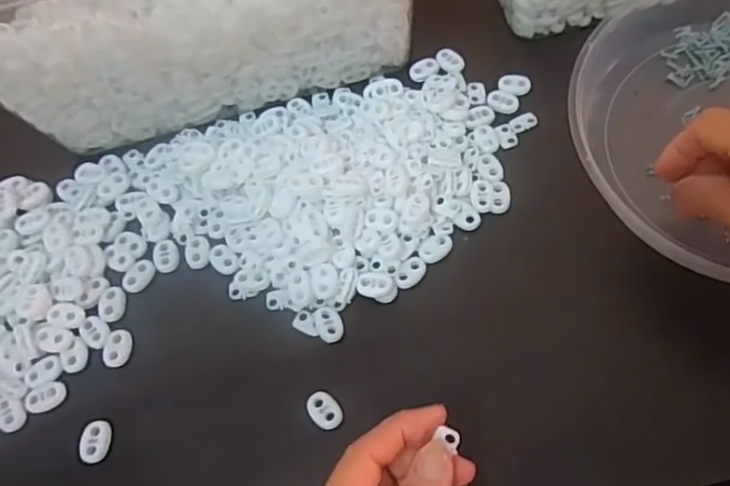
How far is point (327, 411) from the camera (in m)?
0.338
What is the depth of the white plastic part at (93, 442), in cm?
33.8
